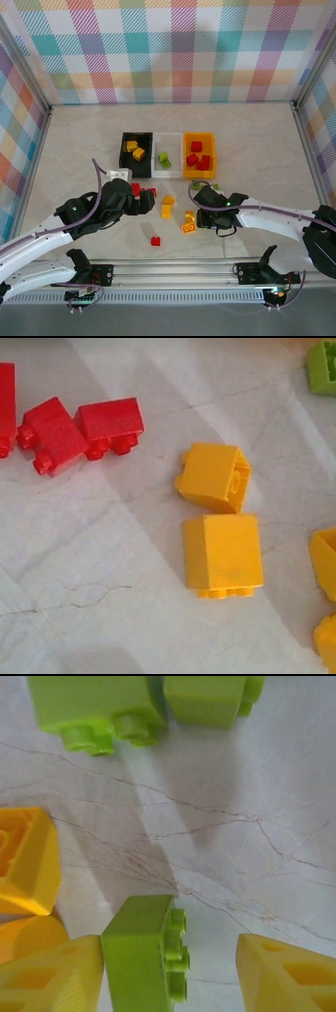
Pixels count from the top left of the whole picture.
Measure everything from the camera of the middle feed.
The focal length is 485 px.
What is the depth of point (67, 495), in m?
0.265
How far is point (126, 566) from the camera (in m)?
0.265
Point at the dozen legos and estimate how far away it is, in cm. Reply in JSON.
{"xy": [221, 556], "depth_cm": 25.0}
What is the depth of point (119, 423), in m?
0.252
